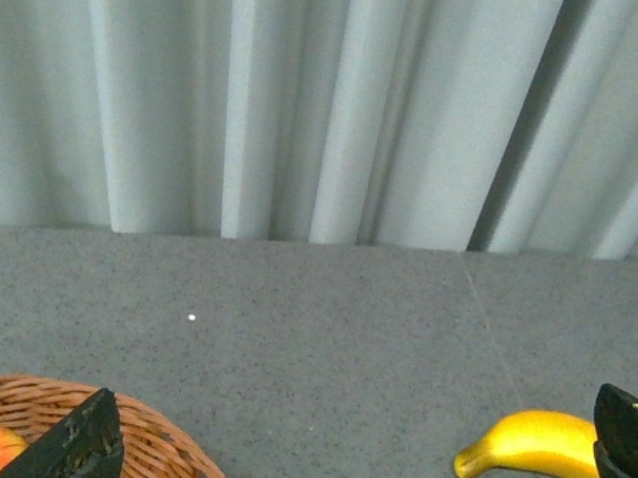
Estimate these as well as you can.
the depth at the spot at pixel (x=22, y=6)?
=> 424 mm.
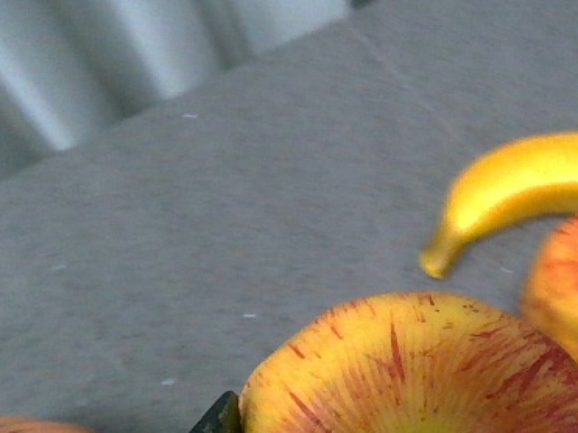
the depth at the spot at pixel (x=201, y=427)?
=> 83 mm.
